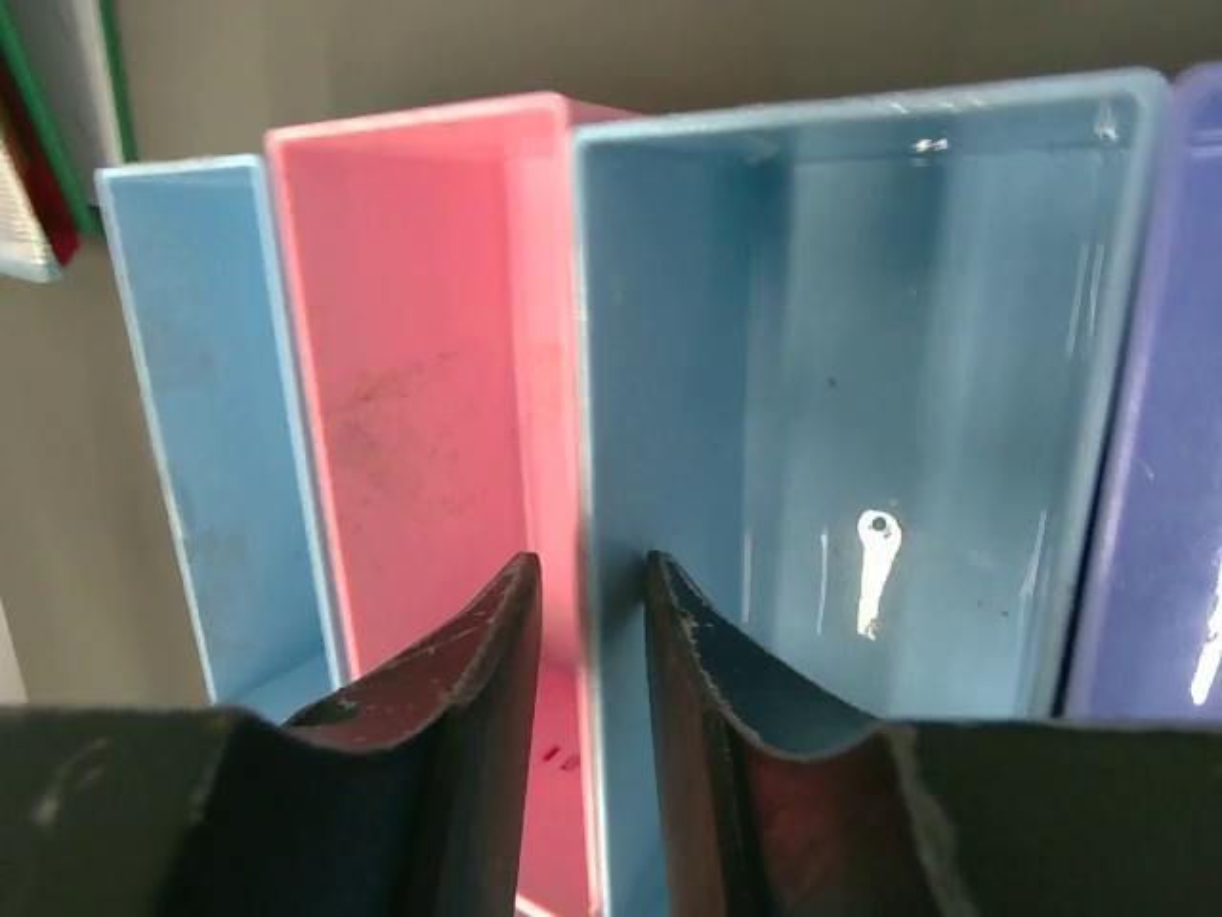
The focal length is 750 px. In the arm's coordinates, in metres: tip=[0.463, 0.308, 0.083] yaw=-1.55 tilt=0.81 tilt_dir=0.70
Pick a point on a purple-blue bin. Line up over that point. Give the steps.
Purple-blue bin: at (1148, 654)
Spot straight below the gripper: (711, 496)
Offset right in the image: about 0.097 m
Offset up in the image: about -0.015 m
Image right, in the arm's axes = (cos(yaw), sin(yaw)) = (cos(-1.55), sin(-1.55)) = (0.021, -1.000)
Image up, in the arm's axes = (-sin(yaw), cos(yaw)) = (1.000, 0.021)
Move = offset right * image right + offset up * image up = 0.097 * (0.021, -1.000) + (-0.015) * (1.000, 0.021) = (-0.013, -0.097) m
Target = tip + move = (0.463, 0.308) + (-0.013, -0.097) = (0.450, 0.211) m
Length of the move = sqrt((-0.013)^2 + (-0.097)^2) = 0.098 m
Lined up before moving (within 0.02 m)? 0.098 >= 0.02, so no
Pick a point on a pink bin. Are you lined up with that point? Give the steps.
Pink bin: at (426, 220)
Spot straight below the gripper: (711, 496)
Offset right in the image: about -0.061 m
Offset up in the image: about 0.067 m
Image right, in the arm's axes = (cos(yaw), sin(yaw)) = (cos(-1.55), sin(-1.55)) = (0.021, -1.000)
Image up, in the arm's axes = (-sin(yaw), cos(yaw)) = (1.000, 0.021)
Move = offset right * image right + offset up * image up = -0.061 * (0.021, -1.000) + 0.067 * (1.000, 0.021) = (0.066, 0.062) m
Target = tip + move = (0.463, 0.308) + (0.066, 0.062) = (0.529, 0.370) m
Length of the move = sqrt(0.066^2 + 0.062^2) = 0.091 m
Lined up (within 0.02 m)? 0.091 >= 0.02, so no
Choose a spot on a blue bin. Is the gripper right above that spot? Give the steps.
Blue bin: at (854, 304)
Spot straight below the gripper: (711, 496)
Offset right in the image: about 0.032 m
Offset up in the image: about 0.050 m
Image right, in the arm's axes = (cos(yaw), sin(yaw)) = (cos(-1.55), sin(-1.55)) = (0.021, -1.000)
Image up, in the arm's axes = (-sin(yaw), cos(yaw)) = (1.000, 0.021)
Move = offset right * image right + offset up * image up = 0.032 * (0.021, -1.000) + 0.050 * (1.000, 0.021) = (0.051, -0.031) m
Target = tip + move = (0.463, 0.308) + (0.051, -0.031) = (0.514, 0.277) m
Length of the move = sqrt(0.051^2 + (-0.031)^2) = 0.060 m
Lined up (within 0.02 m)? 0.060 >= 0.02, so no
